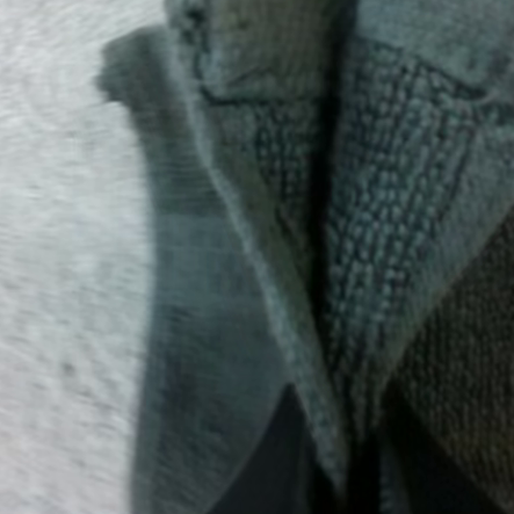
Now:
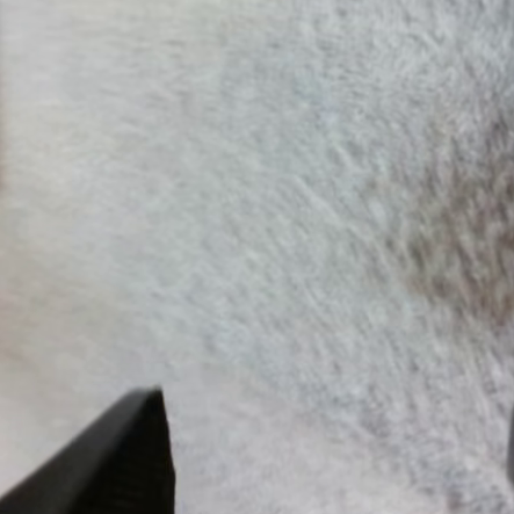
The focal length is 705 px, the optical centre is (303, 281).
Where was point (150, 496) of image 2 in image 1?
on the gripper
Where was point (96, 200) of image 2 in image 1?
out of view
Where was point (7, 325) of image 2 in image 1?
out of view
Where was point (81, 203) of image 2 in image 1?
out of view
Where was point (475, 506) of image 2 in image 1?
out of view
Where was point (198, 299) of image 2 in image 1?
out of view
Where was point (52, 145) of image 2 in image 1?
out of view
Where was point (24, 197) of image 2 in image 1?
out of view
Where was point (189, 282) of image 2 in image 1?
out of view
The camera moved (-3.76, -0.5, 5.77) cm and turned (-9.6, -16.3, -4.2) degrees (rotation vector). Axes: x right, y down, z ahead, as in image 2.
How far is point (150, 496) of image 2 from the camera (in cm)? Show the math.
Match in image 1: it moves with the camera, so can't triangulate
Depth by eye ≈ 9.9 cm
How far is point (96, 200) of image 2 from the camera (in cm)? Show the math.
Match in image 1: out of view, so can't triangulate
Depth by eye ≈ 23.7 cm
